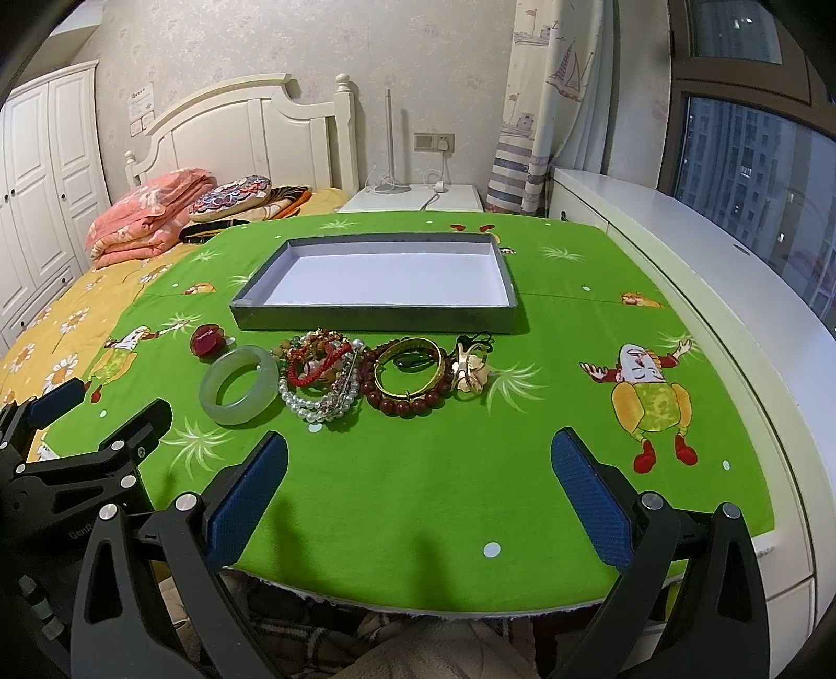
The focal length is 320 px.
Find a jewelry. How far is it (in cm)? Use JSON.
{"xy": [407, 404], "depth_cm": 23.3}
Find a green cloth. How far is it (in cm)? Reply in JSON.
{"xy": [384, 510], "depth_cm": 18.1}
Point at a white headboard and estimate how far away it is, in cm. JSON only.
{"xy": [236, 128], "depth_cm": 111.8}
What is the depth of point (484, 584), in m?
0.143
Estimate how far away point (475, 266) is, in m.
0.400
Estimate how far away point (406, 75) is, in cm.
101.4
